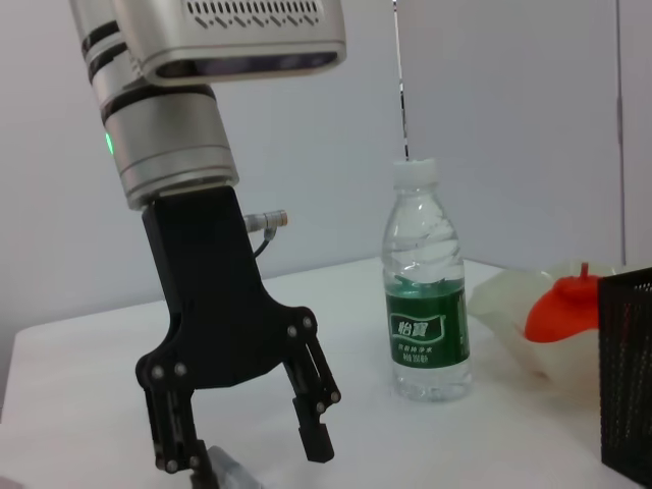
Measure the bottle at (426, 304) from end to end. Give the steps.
Real span ≈ 17.4 cm
Edge pixels: (413, 161), (435, 401)
Apparent span = √((435 − 413)² + (401 − 161)²) = 241 px
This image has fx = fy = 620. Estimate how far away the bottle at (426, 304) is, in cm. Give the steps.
Depth = focal length × real span ÷ apparent span = 620 × 17.4 ÷ 241 = 44.8 cm
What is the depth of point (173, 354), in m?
0.270
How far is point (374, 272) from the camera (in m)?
0.894
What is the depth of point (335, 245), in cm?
98.1
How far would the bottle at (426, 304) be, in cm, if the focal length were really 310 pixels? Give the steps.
Depth = focal length × real span ÷ apparent span = 310 × 17.4 ÷ 241 = 22.4 cm
